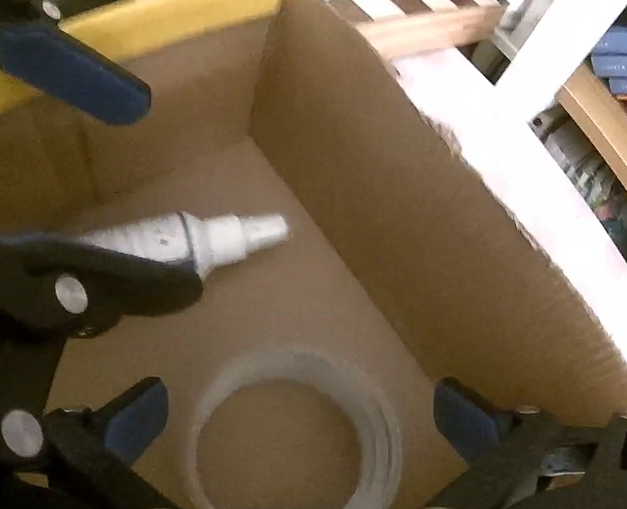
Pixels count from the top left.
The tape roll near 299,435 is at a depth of 208 mm.
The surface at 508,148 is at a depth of 332 mm.
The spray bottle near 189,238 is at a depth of 203 mm.
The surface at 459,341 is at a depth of 192 mm.
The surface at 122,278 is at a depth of 92 mm.
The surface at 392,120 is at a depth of 169 mm.
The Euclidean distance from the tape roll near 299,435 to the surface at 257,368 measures 38 mm.
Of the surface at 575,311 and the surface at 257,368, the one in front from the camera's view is the surface at 575,311.
